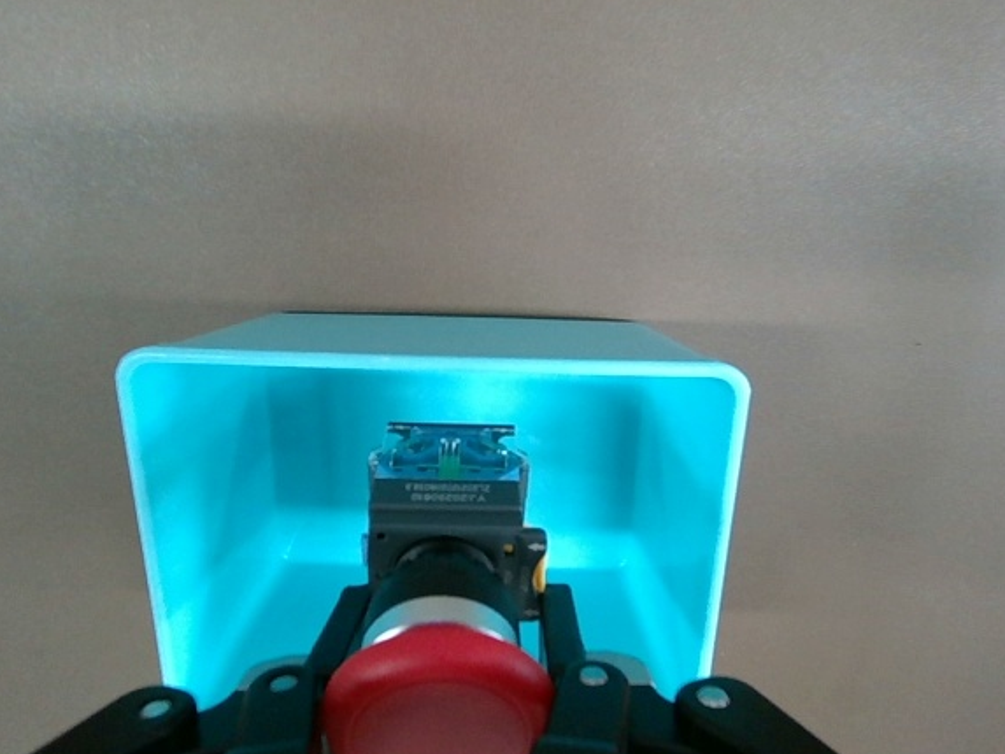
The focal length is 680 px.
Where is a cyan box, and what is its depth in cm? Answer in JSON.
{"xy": [255, 419], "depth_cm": 22.4}
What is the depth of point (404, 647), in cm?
10.7
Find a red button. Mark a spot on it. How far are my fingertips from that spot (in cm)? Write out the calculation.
Where the fingertips would meet: pixel (457, 624), depth ~ 16.4 cm
Red button: pixel (442, 702), depth ~ 10.6 cm
Forward = object depth - fingertip depth = 10.6 - 16.4 = -5.8 cm
Right of the fingertips ~ 0.1 cm
Down from the fingertips ~ -1.0 cm
Total distance = sqrt(forward**2 + right**2 + down**2) = sqrt((-5.8)**2 + 0.1**2 + (-1.0)**2) = 5.9 cm
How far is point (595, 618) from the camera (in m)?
0.23
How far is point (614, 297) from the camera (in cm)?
22.1
